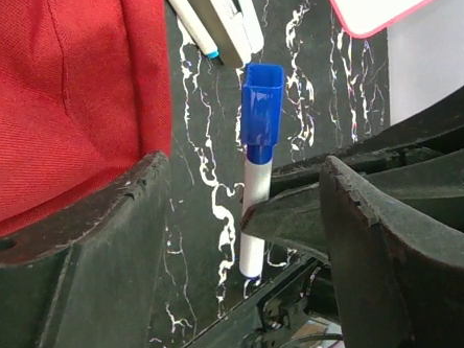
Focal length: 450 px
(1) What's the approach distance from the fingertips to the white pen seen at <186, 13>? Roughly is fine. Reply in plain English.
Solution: 22cm in the pointing direction.
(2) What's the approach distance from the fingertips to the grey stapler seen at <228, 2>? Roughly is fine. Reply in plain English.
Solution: 24cm in the pointing direction.
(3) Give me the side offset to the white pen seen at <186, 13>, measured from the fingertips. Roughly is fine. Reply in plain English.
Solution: Something like 5cm to the left.
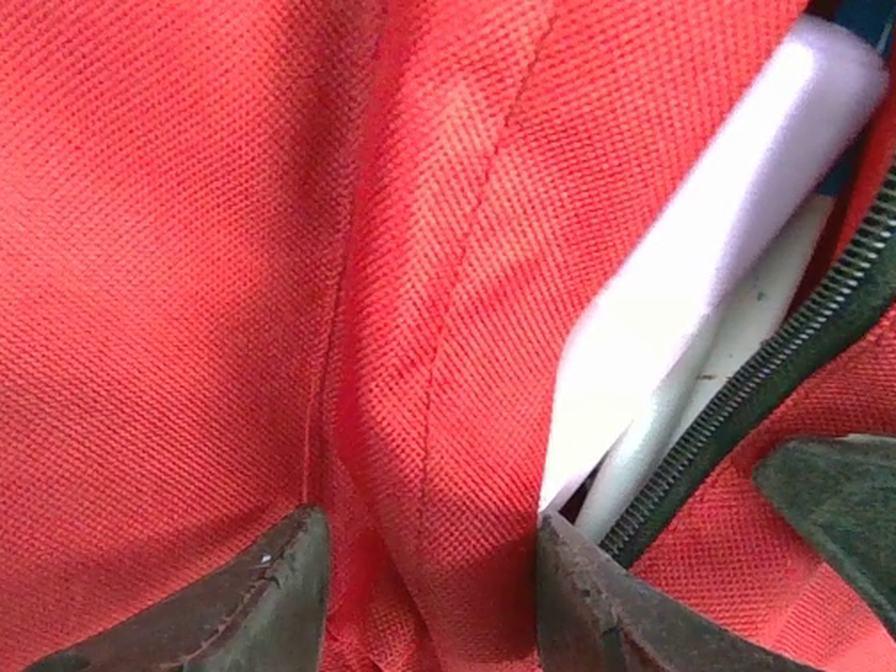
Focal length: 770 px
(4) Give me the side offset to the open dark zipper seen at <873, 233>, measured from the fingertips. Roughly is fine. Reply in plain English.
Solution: Something like 6cm to the right.
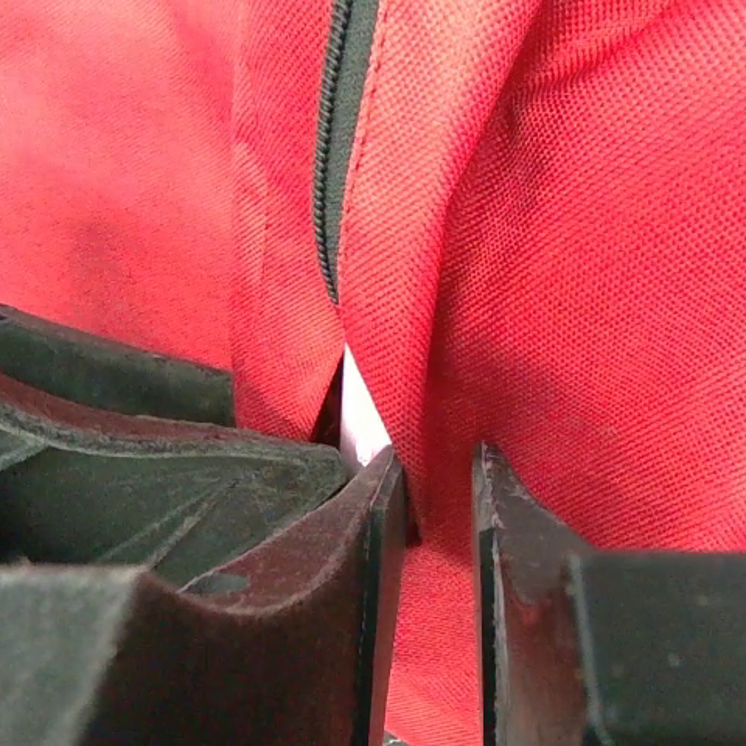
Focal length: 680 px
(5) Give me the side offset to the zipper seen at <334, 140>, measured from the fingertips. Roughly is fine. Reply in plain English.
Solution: Something like 2cm to the left.
